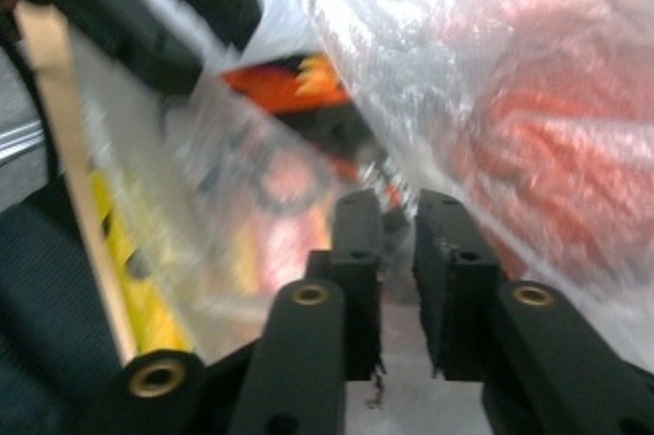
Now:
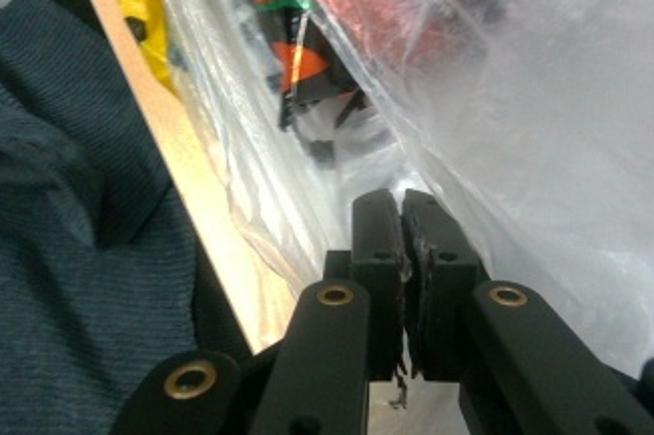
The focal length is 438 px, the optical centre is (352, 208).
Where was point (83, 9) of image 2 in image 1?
[76, 225]
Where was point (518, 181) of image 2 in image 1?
out of view
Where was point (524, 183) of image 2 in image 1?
out of view
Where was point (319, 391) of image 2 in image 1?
on the gripper
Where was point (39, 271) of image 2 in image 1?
out of view
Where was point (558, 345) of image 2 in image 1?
on the gripper
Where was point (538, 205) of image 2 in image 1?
out of view
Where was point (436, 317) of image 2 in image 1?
on the gripper
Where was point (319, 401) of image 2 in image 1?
on the gripper
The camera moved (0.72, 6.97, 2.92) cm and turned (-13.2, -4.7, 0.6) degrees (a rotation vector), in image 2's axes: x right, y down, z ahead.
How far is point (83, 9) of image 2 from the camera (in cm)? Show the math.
Match in image 1: (76, 225)
Lens distortion: small
Without the rotation = (76, 225) rotated by (13.2, 4.7, -0.6) degrees = (120, 127)
Disparity in y = 127 - 9 = 118 px
Pixels from centre = 127 - 208 = -81 px
Depth = (focal length × move down - pixels from centre × move ahead) / disparity = (438 × 6.97 - (-81) × 2.92) / 118 = (3052.86 - (-236.52)) / 118 = 3289.38 / 118 = 27.9 cm
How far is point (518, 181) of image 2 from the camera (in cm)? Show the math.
Match in image 1: out of view, so can't triangulate
Estimated depth ≈ 14.2 cm
